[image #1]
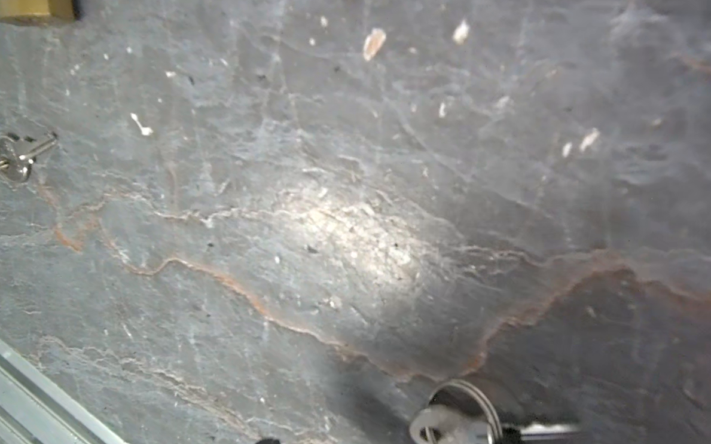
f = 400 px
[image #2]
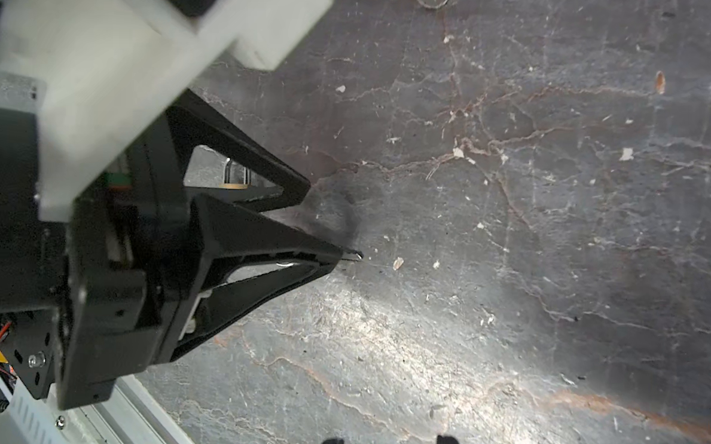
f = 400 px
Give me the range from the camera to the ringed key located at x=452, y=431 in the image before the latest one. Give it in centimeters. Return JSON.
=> {"value_cm": 9.9}
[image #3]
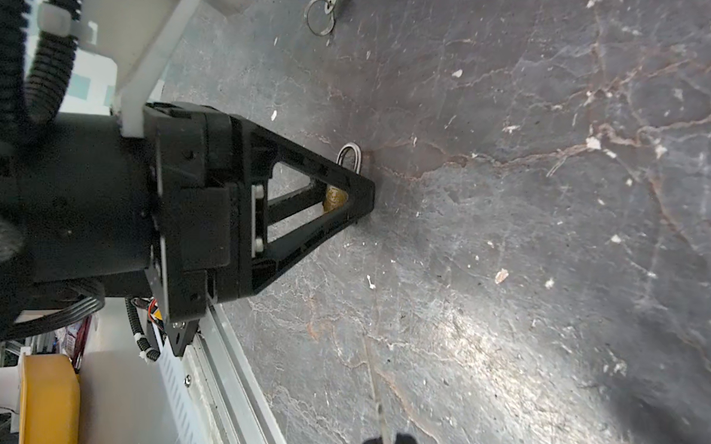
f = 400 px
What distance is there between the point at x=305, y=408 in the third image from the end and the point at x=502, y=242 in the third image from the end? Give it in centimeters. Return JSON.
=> {"value_cm": 7.5}
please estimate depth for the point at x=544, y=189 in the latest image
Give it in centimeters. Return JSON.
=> {"value_cm": 14.3}
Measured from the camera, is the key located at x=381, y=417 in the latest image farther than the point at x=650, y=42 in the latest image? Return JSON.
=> {"value": true}
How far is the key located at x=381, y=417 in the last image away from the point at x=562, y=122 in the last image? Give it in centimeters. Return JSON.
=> {"value_cm": 14.5}
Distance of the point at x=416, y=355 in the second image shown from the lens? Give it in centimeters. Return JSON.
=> {"value_cm": 18.1}
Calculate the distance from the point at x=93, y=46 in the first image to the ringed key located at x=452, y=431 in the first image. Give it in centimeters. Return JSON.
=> {"value_cm": 14.3}
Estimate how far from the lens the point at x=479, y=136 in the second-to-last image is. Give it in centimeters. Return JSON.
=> {"value_cm": 17.0}
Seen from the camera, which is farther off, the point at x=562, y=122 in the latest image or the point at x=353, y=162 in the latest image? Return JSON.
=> {"value": "point at x=353, y=162 in the latest image"}
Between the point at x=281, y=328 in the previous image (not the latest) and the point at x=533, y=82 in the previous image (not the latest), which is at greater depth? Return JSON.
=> {"value": "point at x=281, y=328 in the previous image (not the latest)"}
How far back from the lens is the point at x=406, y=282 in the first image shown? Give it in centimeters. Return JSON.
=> {"value_cm": 9.6}
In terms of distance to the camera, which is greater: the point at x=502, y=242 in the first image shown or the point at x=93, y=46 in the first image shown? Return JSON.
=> {"value": "point at x=93, y=46 in the first image shown"}
